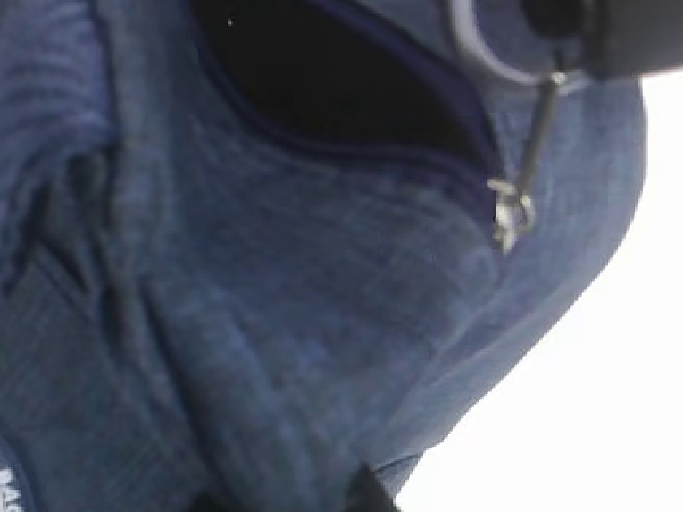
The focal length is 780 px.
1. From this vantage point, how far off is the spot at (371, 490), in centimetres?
Approximately 9.4 centimetres
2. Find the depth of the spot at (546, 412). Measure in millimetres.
Approximately 320 millimetres
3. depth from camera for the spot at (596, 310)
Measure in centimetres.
Approximately 35.0 centimetres
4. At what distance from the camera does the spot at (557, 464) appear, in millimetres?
Approximately 310 millimetres
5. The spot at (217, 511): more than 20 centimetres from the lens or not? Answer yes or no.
No
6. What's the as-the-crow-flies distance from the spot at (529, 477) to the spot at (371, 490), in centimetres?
Approximately 22.6 centimetres
